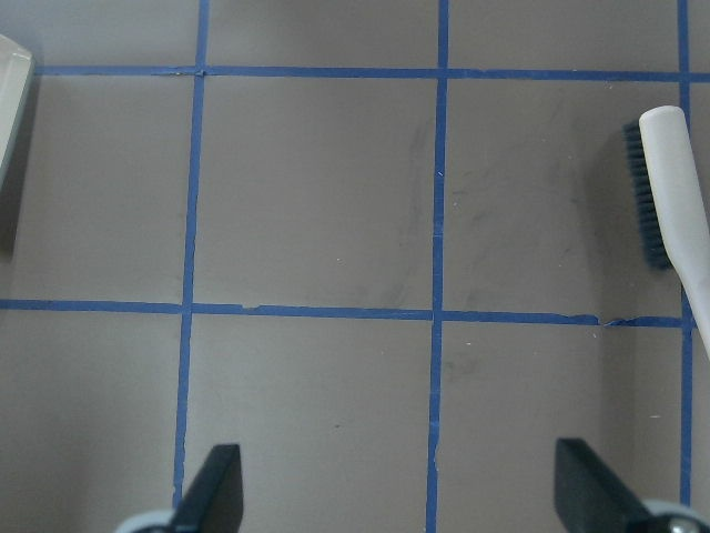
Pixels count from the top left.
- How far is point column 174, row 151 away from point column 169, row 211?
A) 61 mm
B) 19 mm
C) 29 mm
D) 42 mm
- A
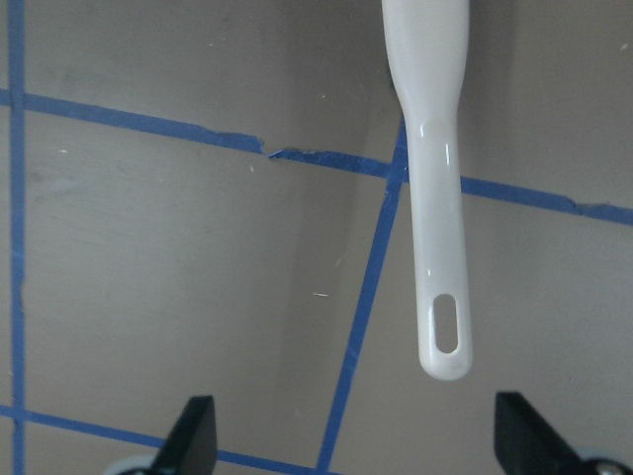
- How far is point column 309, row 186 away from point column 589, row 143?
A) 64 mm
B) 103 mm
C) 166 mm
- C
